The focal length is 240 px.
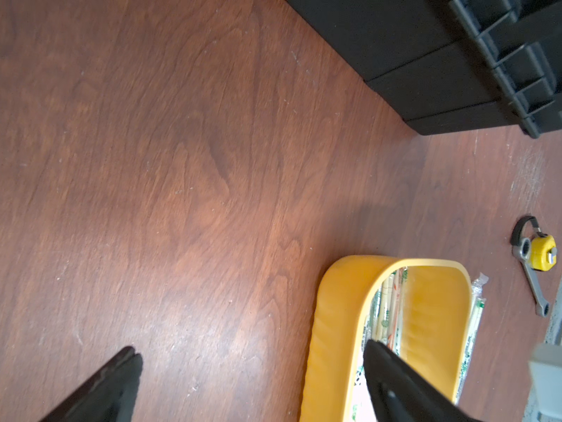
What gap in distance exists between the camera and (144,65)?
15.0cm

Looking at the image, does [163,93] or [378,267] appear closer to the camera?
[163,93]

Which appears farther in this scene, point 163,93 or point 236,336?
point 236,336

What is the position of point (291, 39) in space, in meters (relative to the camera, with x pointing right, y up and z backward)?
(0.008, 0.136, -0.205)

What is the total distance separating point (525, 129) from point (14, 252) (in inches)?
14.87

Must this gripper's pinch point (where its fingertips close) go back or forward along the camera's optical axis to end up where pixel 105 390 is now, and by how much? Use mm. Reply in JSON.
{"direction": "back", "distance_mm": 32}

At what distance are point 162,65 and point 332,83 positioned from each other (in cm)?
15.0

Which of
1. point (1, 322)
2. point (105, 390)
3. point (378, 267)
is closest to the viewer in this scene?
point (105, 390)

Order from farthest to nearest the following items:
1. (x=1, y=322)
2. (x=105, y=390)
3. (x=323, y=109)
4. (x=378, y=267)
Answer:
1. (x=323, y=109)
2. (x=378, y=267)
3. (x=1, y=322)
4. (x=105, y=390)

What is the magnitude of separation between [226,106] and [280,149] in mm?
57

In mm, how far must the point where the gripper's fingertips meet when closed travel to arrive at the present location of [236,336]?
124

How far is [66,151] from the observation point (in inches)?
5.23

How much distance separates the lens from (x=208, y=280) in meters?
0.19

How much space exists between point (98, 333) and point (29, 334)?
1.46 inches

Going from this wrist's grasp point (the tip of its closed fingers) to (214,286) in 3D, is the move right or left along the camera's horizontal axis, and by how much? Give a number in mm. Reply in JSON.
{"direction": "left", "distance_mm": 45}

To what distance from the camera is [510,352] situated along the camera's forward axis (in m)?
0.51

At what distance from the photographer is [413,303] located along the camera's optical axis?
11.69 inches

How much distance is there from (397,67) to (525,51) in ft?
0.25

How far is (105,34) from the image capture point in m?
0.14

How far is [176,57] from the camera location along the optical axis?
6.30 inches

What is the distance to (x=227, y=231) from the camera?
0.19 meters

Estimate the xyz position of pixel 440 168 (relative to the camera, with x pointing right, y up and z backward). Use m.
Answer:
(0.206, 0.052, -0.334)

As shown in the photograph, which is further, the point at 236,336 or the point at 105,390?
the point at 236,336

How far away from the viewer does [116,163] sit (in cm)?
14.7

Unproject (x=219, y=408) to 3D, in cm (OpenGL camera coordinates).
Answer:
(-5.5, -16.2, -20.1)

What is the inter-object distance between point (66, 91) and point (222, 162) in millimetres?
103

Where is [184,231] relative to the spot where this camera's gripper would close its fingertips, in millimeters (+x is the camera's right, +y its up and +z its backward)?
(-64, 37, -79)
